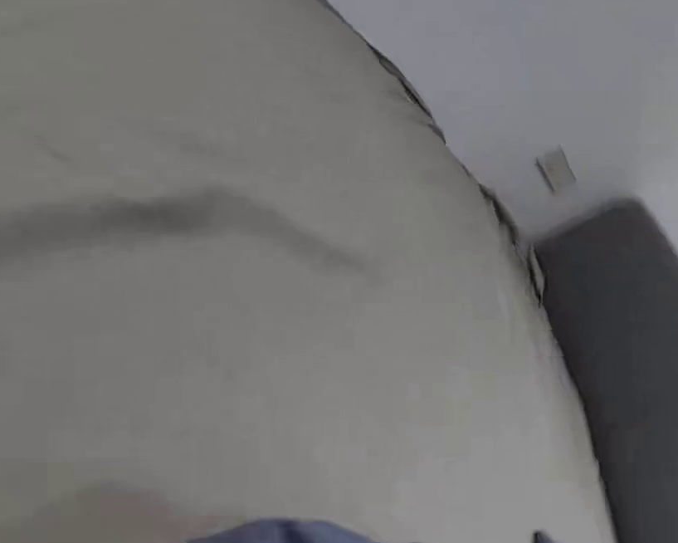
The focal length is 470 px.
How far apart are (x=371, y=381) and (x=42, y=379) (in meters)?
0.191

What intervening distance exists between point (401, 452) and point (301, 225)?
154mm

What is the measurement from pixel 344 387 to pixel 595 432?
1.306 m

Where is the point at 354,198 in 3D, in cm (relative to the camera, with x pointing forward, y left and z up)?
(41.5, -1.4, 6.5)

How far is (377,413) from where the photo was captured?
0.849 feet

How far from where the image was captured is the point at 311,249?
0.299 meters

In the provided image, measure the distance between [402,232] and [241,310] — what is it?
29.1 centimetres

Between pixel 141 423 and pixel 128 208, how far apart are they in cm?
9.5

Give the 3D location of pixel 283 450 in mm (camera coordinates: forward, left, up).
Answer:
(184, 23, -73)

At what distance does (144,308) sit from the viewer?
0.167 meters

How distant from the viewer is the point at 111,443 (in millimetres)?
125

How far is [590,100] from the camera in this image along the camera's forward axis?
48.40 inches

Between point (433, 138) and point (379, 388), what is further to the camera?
point (433, 138)

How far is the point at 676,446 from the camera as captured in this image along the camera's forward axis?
1.038 m

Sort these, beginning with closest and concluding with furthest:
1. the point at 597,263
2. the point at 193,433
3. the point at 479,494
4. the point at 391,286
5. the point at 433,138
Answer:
the point at 193,433 → the point at 479,494 → the point at 391,286 → the point at 433,138 → the point at 597,263

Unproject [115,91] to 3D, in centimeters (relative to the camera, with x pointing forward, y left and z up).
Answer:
(22.9, 11.4, 10.3)

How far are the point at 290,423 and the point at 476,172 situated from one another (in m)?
1.348

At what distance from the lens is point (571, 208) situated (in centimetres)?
149.4

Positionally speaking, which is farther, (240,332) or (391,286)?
(391,286)

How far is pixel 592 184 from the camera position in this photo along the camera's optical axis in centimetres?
142.8

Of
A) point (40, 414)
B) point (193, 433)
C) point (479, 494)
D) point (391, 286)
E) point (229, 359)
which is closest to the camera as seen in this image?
point (40, 414)

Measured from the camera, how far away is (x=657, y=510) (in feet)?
3.168

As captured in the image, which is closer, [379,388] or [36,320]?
[36,320]
